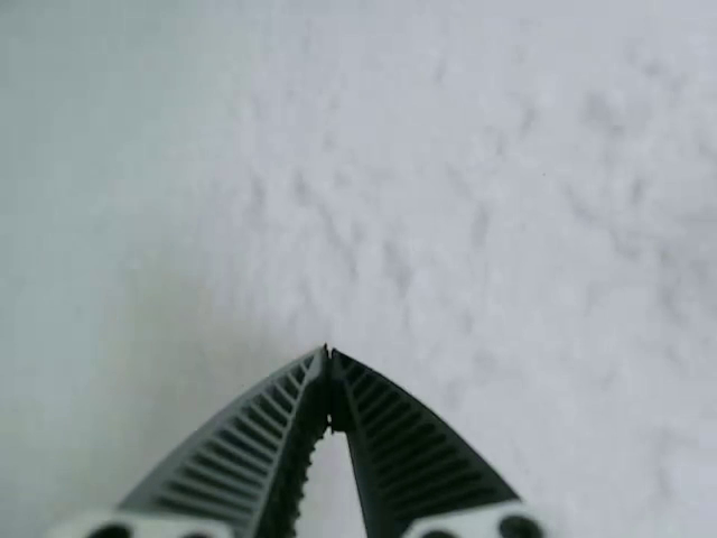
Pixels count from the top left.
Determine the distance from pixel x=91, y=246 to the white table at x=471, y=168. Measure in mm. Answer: Close to 153 mm.
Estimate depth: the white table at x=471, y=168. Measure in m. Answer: It's 0.178 m away.
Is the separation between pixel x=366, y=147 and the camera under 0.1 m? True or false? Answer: false
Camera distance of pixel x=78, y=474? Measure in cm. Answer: The depth is 18.2 cm.
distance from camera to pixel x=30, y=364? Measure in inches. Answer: Around 7.9 in.
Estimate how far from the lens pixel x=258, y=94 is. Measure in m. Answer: 0.207 m, roughly.
